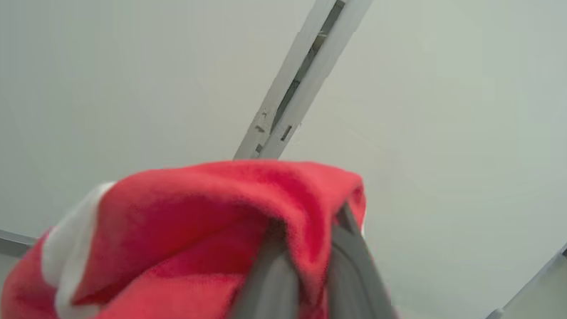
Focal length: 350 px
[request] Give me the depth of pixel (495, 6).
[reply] ~60.5 centimetres.
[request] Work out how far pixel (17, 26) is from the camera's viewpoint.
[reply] ~51.7 centimetres.
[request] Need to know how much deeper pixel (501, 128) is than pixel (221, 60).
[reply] ~14.8 centimetres.
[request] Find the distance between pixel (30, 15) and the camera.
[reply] ~51.2 centimetres.
